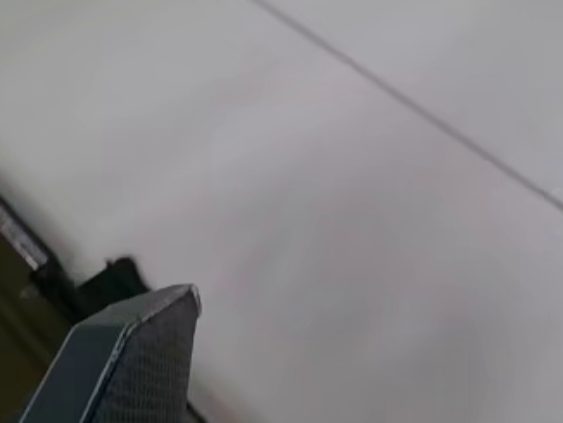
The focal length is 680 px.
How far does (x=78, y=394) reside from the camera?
6.6 centimetres

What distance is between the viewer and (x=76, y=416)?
2.49 inches

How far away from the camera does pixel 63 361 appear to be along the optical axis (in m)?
0.072

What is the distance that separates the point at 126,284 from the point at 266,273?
0.152ft

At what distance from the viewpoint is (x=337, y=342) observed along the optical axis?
21.2 centimetres

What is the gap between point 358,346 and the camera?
0.692 feet

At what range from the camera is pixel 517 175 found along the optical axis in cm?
26.0

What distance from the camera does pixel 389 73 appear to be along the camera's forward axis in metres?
0.290

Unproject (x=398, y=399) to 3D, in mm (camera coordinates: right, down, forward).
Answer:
(35, 56, 198)

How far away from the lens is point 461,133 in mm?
271

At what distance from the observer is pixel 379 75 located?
28.9 centimetres

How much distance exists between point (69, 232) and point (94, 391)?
0.607 ft

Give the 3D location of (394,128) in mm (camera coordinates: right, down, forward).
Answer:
(45, -32, 272)

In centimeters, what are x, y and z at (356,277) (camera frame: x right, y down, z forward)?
(2.5, 2.2, 22.8)
